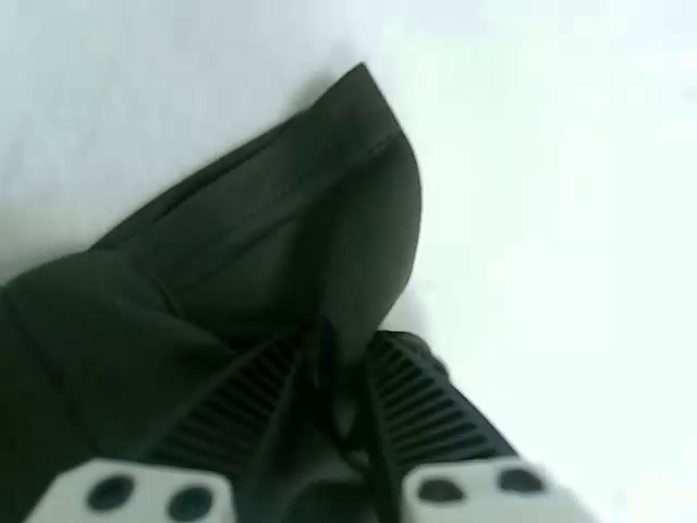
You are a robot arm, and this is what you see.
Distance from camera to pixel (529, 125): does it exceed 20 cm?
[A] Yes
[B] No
B
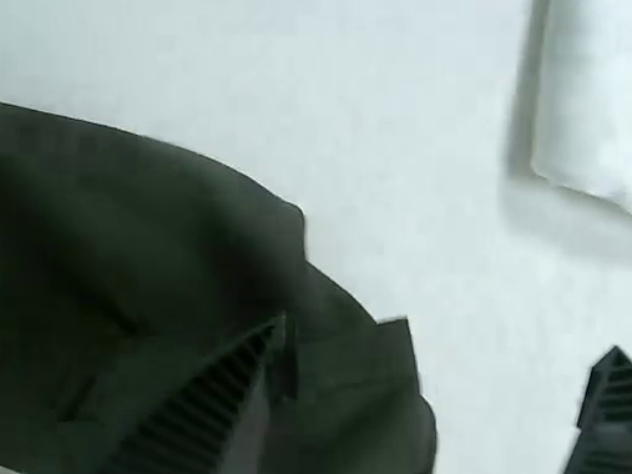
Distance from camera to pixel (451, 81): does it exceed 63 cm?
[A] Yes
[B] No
B
